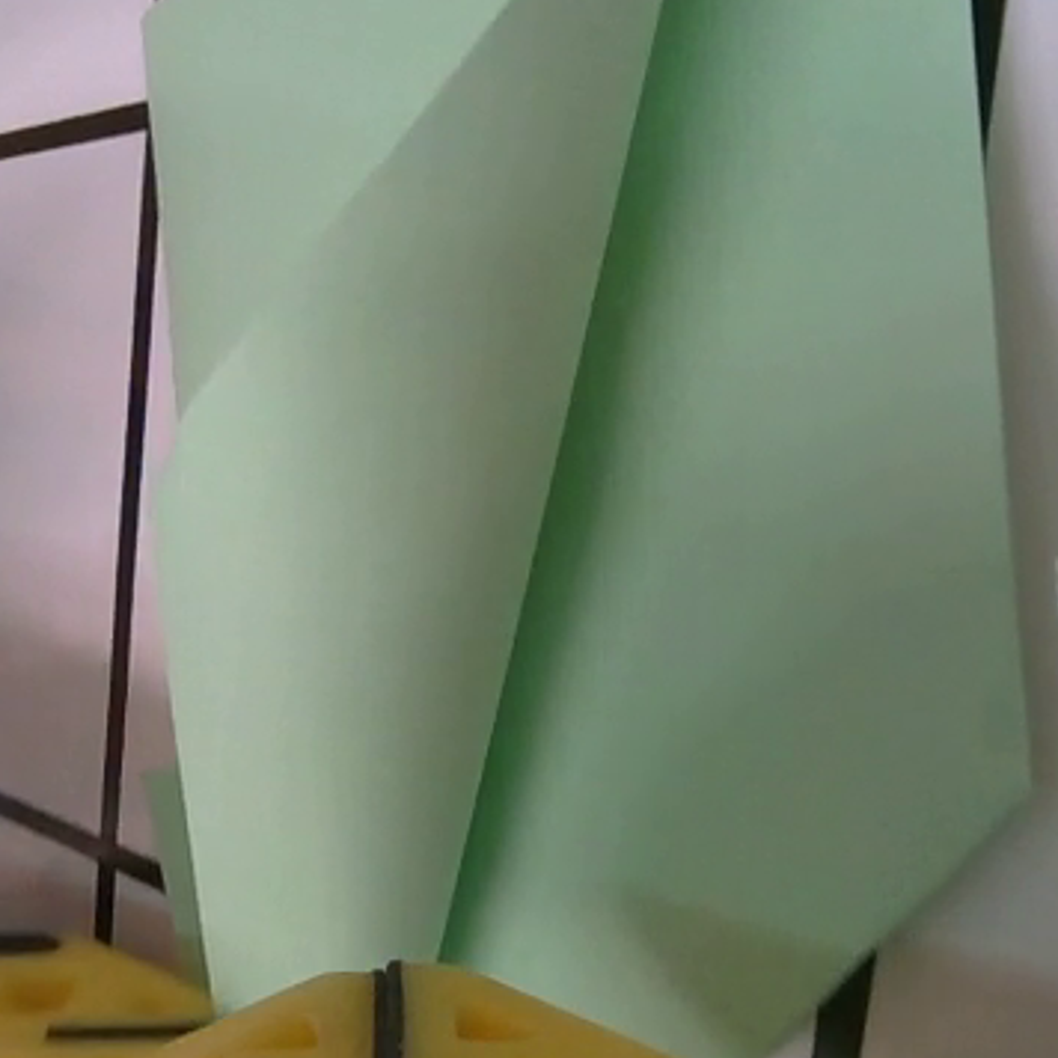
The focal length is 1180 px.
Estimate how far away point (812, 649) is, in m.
0.097
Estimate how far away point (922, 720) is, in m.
0.092
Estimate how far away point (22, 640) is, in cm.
17.7
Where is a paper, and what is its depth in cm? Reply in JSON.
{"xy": [705, 687], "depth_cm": 10.3}
